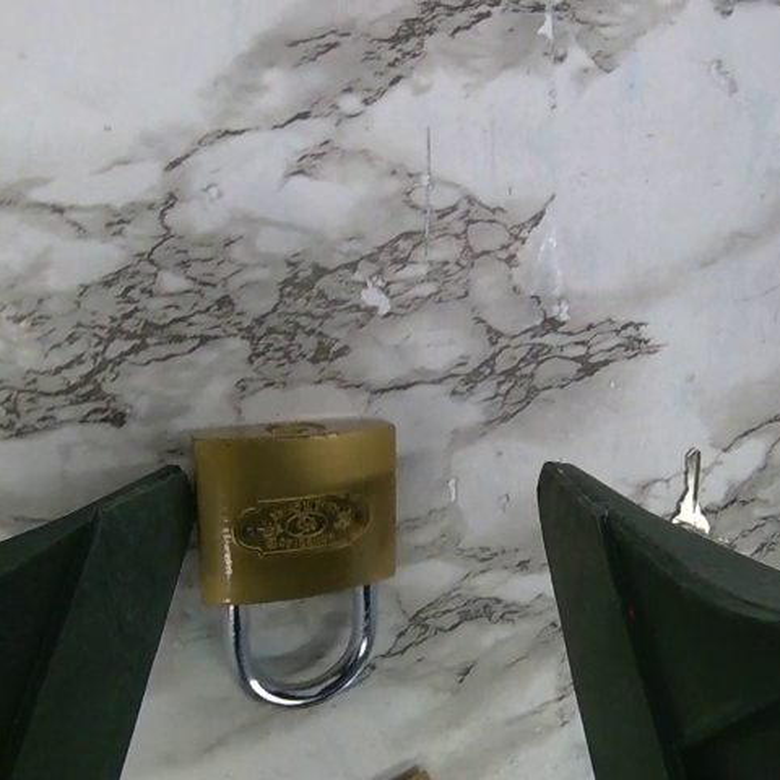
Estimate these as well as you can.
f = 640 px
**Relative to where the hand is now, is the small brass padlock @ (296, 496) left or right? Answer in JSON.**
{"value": "left"}

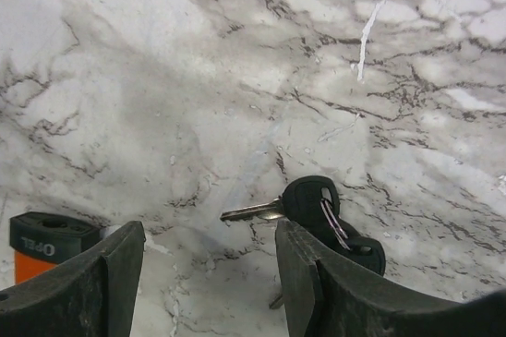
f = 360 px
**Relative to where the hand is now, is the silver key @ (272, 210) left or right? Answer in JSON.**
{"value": "right"}

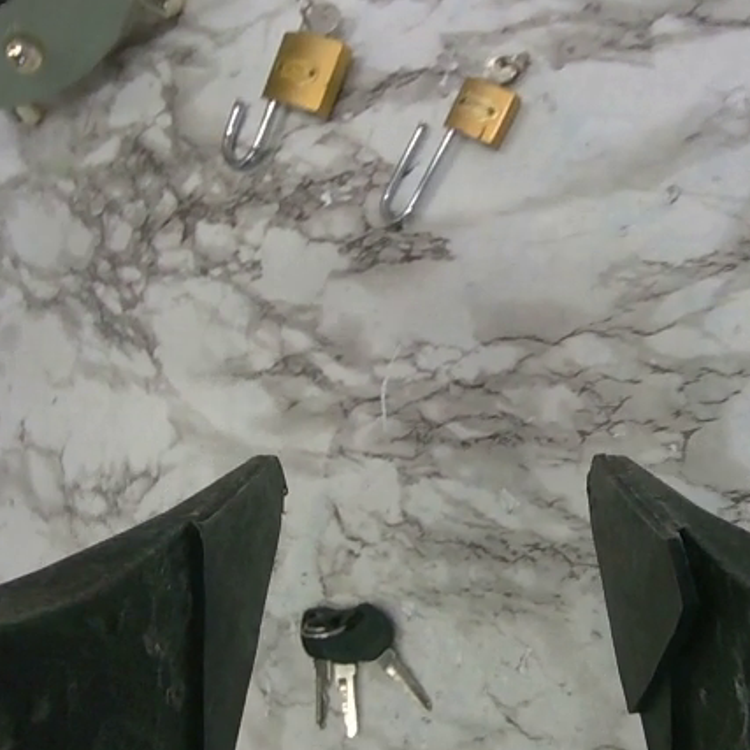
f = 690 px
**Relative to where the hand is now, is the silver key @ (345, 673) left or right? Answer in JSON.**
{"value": "left"}

